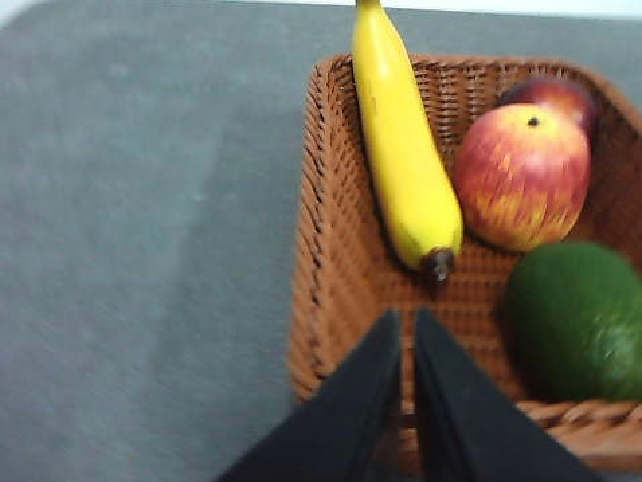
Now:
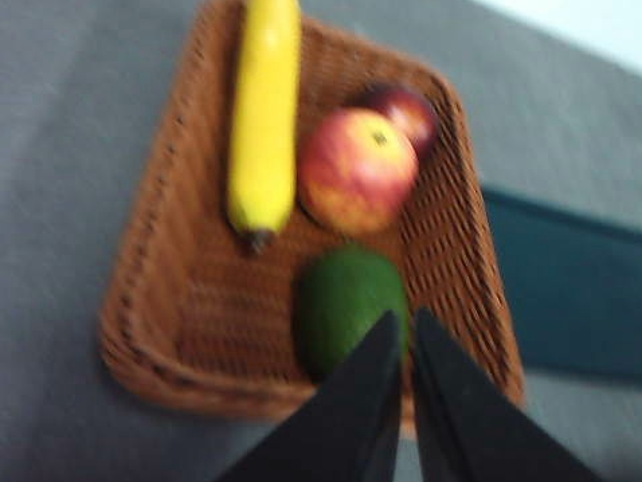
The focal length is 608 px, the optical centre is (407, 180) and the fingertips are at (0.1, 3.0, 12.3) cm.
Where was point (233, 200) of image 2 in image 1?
[398, 235]
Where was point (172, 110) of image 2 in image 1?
[309, 157]
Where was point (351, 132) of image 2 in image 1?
[501, 125]
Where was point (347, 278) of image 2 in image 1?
[560, 269]
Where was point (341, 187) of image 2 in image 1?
[511, 186]
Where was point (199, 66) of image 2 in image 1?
[323, 116]
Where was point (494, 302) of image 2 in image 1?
out of view
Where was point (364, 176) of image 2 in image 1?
[533, 165]
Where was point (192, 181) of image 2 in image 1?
[349, 225]
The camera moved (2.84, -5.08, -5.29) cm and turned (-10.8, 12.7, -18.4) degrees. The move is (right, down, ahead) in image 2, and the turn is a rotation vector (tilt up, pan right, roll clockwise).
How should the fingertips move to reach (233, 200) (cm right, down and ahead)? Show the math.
In image 1: (398, 235)
Lens distortion: small
Without the rotation = (398, 235) rotated by (10.8, -12.7, 18.4) degrees = (263, 94)
Disparity in y = 94 - 200 = -106 px
Pixels from centre = 94 - 180 = -86 px
Depth = (focal length * move down - pixels from centre * move ahead) / disparity = (608 * (-5.08) - (-86) * (-5.29)) / (-106) = (-3088.64 - 454.94) / (-106) = -3543.58 / (-106) = 33.4 cm
Right of the camera = (x - centre x) * depth / focal length = (233 - 407) * 33.4 / 608 = -9.6 cm
Down from the camera = (y - centre y) * depth / focal length = (200 - 180) * 33.4 / 608 = 1.1 cm
Offset = (right, down, depth) - fingertips = (-9.6, 1.1, 33.4) - (0.1, 3.0, 12.3) = (-9.7, -1.9, 21.1) cm
Between the fingers? no
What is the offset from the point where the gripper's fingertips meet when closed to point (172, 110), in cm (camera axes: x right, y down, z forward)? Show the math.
In image 1: (309, 157)
Lens distortion: small
Without the rotation = (309, 157) rotated by (10.8, -12.7, 18.4) degrees = (193, -20)
Disparity in y = -20 - 110 = -130 px
Pixels from centre = -20 - 180 = -200 px
Depth = (focal length * move down - pixels from centre * move ahead) / disparity = (608 * (-5.08) - (-200) * (-5.29)) / (-130) = (-3088.64 - 1058) / (-130) = -4146.64 / (-130) = 31.9 cm
Right of the camera = (x - centre x) * depth / focal length = (172 - 407) * 31.9 / 608 = -12.3 cm
Down from the camera = (y - centre y) * depth / focal length = (110 - 180) * 31.9 / 608 = -3.7 cm
Offset = (right, down, depth) - fingertips = (-12.3, -3.7, 31.9) - (0.1, 3.0, 12.3) = (-12.4, -6.7, 19.6) cm
Between the fingers? no
